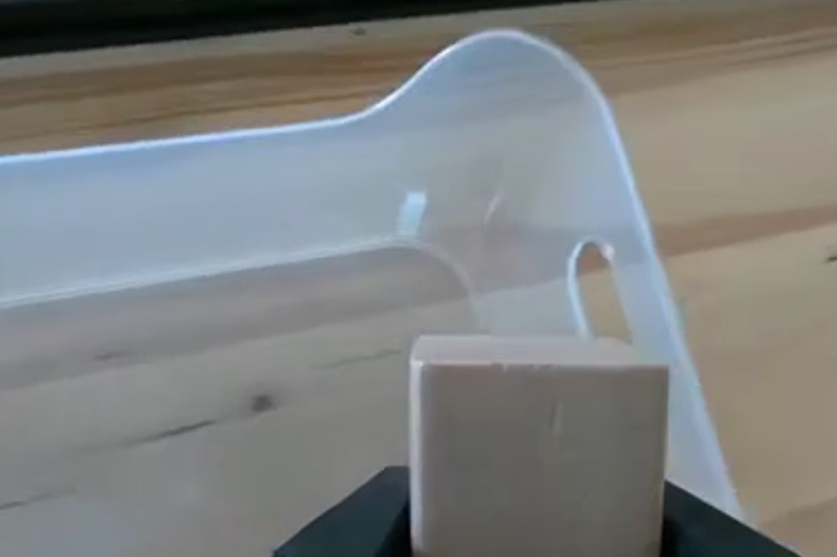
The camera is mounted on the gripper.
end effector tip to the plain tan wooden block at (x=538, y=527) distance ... 2.6 cm
